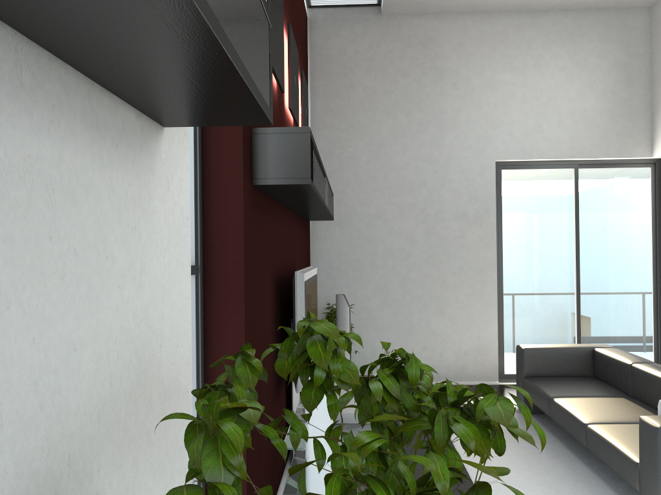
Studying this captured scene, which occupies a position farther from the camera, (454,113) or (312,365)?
(454,113)

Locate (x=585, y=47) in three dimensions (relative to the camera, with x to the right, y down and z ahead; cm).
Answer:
(306, -240, 687)

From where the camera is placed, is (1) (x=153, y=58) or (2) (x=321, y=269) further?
(2) (x=321, y=269)

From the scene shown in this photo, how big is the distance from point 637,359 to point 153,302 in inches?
184

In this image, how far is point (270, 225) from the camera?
12.0 ft

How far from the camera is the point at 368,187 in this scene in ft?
22.8

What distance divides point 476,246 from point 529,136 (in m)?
1.46

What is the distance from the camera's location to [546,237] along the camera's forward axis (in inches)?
275

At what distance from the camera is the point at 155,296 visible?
151 centimetres

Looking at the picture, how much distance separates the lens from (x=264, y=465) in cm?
329

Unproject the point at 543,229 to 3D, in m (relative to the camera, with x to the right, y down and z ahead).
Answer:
(2.59, -0.22, 6.98)

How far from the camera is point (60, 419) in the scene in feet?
3.32

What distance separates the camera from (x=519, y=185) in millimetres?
6991

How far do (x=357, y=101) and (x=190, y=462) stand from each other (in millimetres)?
6549

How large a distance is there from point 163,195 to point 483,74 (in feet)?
20.1

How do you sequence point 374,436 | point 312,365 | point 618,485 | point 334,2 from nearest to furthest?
point 374,436
point 312,365
point 618,485
point 334,2

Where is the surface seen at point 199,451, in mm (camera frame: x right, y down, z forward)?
(-168, 261, 730)

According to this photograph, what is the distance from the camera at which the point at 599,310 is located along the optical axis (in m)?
6.97

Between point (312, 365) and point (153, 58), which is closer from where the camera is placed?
point (153, 58)

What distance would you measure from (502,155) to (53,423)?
6592 millimetres

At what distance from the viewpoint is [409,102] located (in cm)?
695

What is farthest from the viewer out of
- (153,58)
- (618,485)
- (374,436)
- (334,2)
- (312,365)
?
(334,2)

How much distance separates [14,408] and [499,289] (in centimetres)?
663
